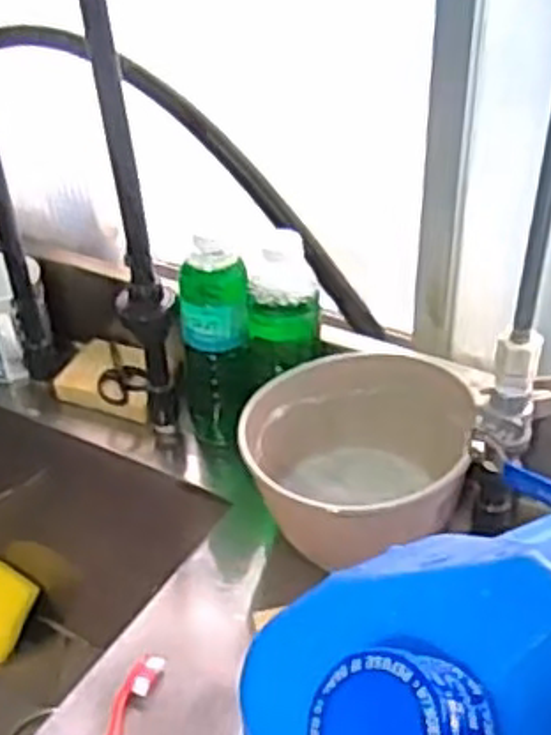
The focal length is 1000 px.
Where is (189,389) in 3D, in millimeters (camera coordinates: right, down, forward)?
(-78, 21, 903)

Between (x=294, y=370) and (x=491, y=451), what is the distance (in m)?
0.189

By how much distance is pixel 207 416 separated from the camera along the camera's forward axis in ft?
2.959

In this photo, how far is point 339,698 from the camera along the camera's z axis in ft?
0.763

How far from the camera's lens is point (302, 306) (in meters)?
0.792

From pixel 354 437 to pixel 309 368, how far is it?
0.230 feet

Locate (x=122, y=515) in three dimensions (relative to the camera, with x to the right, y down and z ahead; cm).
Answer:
(-20.8, 20.1, 133.8)

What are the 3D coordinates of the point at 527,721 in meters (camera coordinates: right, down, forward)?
(0.058, 0.082, 0.232)

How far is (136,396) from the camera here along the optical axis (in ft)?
3.050

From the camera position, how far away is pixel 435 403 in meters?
0.825

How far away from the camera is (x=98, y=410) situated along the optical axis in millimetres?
974

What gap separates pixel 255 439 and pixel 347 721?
1.850ft

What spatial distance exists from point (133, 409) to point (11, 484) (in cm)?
43.4

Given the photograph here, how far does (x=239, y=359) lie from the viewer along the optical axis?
861mm

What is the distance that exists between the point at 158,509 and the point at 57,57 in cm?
62.1

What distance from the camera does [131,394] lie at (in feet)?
3.056

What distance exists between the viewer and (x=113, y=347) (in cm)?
98.0
